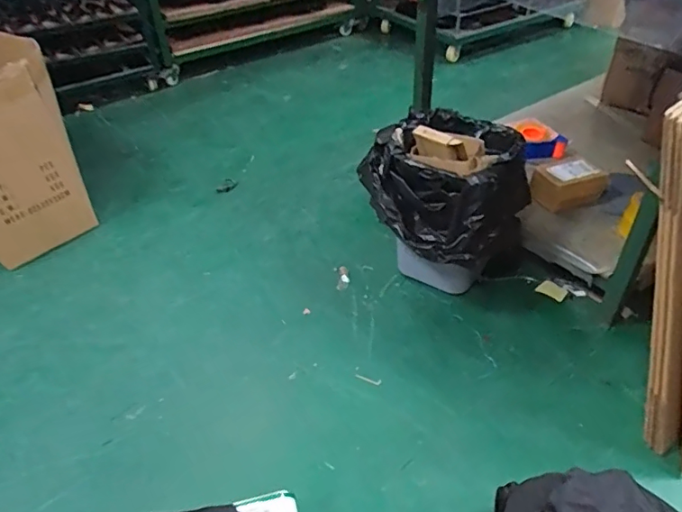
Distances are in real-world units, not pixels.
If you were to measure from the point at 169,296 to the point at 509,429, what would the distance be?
3.025 ft

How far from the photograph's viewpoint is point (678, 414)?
1.001 m

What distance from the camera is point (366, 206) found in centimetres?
170.4

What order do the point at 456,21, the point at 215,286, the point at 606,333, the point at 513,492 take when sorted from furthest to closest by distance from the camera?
the point at 456,21 > the point at 215,286 > the point at 606,333 > the point at 513,492

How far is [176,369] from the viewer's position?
1.285 meters

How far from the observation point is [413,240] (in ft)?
4.170

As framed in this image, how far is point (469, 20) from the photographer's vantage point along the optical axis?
244.0 centimetres

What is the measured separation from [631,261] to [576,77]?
135.5cm

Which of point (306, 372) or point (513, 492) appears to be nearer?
point (513, 492)

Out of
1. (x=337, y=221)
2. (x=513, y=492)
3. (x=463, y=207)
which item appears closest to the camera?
(x=513, y=492)

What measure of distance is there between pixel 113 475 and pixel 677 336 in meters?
1.125

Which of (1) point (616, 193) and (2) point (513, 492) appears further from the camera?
(1) point (616, 193)

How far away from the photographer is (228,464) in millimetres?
1089

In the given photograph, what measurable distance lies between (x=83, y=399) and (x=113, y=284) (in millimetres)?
374

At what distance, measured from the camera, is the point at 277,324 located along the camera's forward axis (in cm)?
135.1

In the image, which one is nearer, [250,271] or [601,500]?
[601,500]

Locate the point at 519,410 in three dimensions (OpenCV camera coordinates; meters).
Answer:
(0.381, 0.330, 1.120)

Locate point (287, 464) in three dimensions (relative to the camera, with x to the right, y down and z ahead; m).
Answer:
(-0.109, 0.429, 1.077)

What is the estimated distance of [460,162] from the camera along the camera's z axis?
1171mm

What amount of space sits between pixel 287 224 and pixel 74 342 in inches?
28.40

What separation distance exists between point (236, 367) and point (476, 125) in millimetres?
849

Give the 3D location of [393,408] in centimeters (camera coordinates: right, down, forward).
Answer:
(11.6, 34.0, 116.6)

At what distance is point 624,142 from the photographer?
68.95 inches
